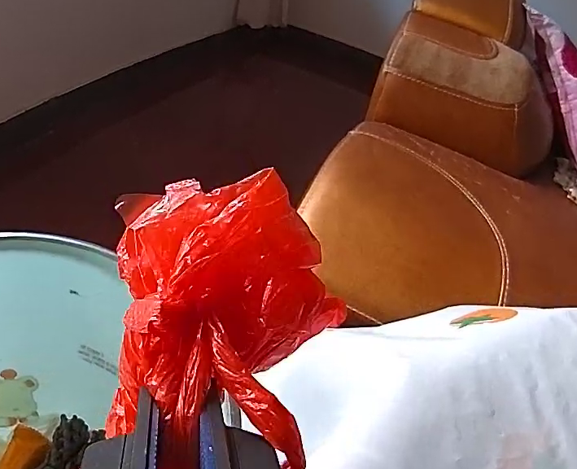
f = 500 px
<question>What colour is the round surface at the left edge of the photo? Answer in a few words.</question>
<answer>Pale bluish green</answer>
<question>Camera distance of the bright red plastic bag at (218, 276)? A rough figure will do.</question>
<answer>About 12 cm</answer>
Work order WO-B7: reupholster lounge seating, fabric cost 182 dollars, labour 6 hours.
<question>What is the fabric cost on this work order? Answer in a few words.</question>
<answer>182 dollars</answer>
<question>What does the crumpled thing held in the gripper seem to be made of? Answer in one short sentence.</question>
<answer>It seems to be made of thin plastic.</answer>
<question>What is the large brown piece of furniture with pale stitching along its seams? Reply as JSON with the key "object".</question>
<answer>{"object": "sofa"}</answer>
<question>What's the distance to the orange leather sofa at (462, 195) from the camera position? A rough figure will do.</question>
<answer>About 90 cm</answer>
